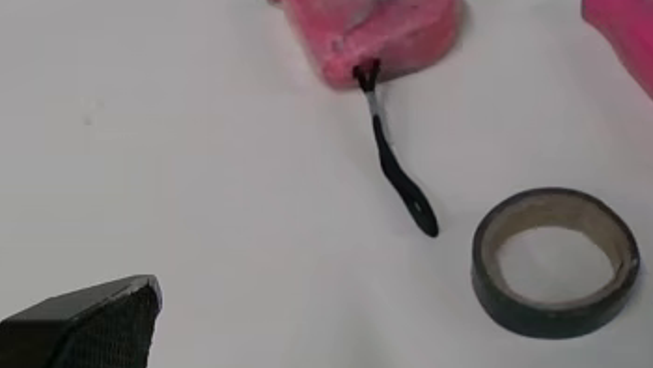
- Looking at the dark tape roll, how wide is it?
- Somewhere near 41 mm.
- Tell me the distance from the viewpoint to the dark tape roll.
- It's about 197 mm away.
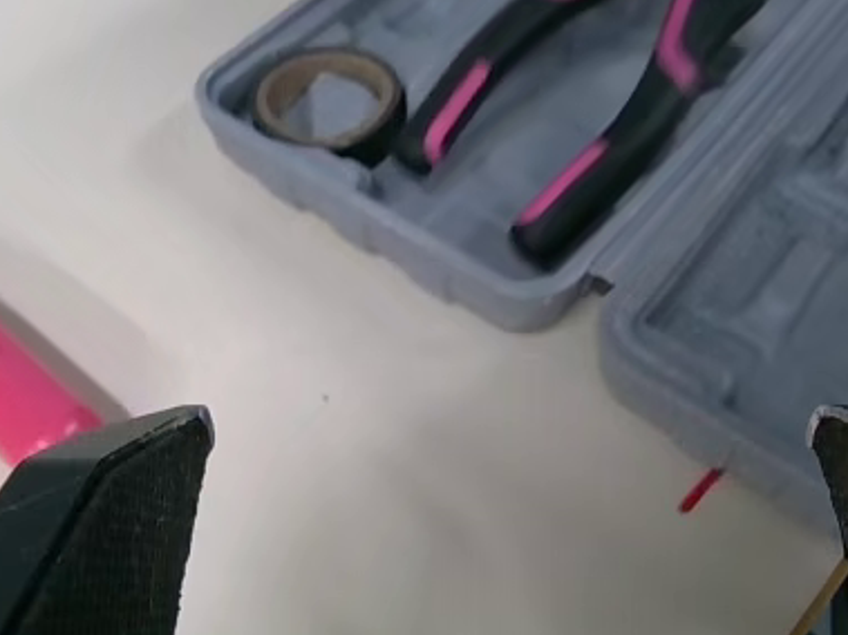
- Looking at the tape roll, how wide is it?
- Somewhere near 43 mm.
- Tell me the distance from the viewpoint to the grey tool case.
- It's about 211 mm away.
